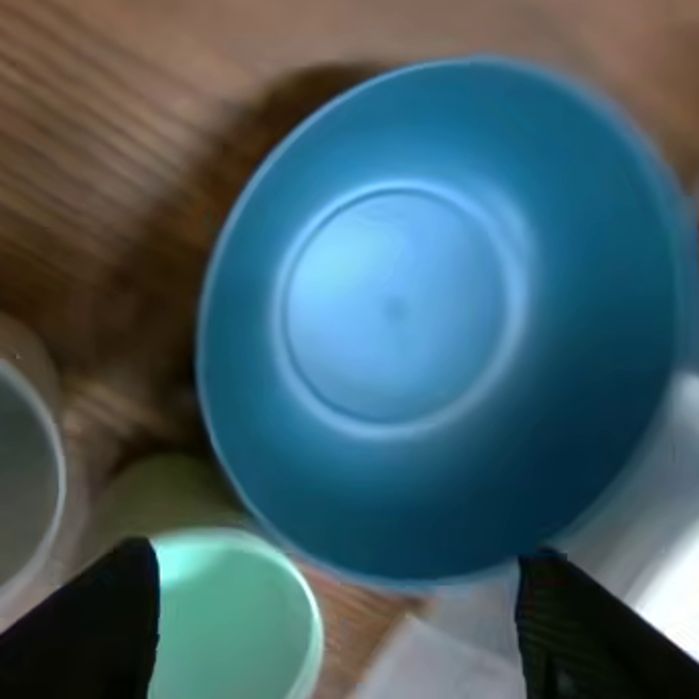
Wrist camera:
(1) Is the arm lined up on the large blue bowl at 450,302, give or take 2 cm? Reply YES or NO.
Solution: NO
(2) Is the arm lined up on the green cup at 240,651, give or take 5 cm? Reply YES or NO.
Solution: NO
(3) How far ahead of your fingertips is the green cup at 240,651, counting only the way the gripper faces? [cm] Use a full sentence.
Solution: The remaining forward travel before the fingers are even with the green cup at 240,651 is 7.6 cm.
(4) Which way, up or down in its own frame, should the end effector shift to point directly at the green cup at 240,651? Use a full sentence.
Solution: To aim directly at the green cup at 240,651, the end effector must shift, in its own frame, down.
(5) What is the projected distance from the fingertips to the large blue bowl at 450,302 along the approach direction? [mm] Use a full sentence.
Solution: The fingertips would draw even with the large blue bowl at 450,302 after a forward move of 174 mm.
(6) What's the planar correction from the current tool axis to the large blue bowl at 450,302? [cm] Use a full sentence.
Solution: The sideways and vertical offset from the gripper's axis to the large blue bowl at 450,302 is 4.4 cm right and 3.3 cm down.
